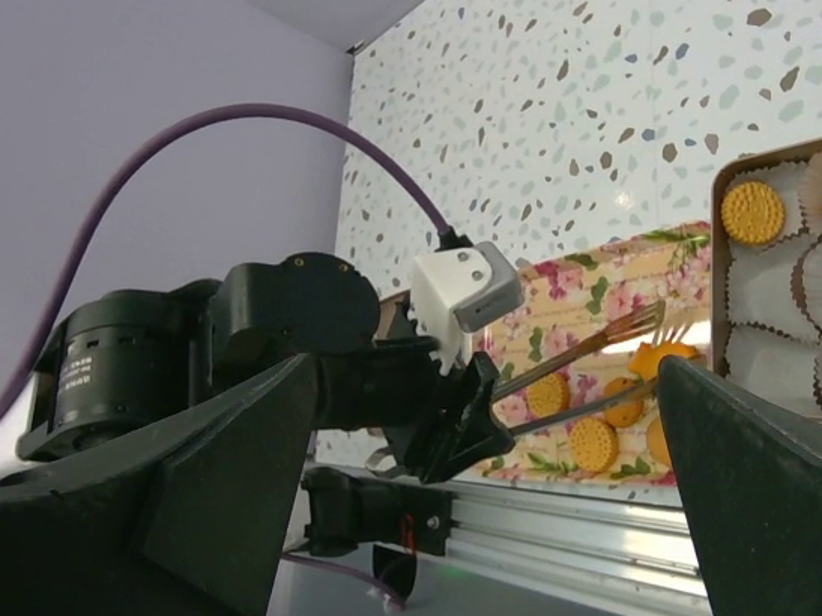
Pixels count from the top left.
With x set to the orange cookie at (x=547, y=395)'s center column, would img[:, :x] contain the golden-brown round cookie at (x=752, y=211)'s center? No.
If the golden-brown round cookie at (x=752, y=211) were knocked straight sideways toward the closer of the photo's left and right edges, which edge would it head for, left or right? Right.
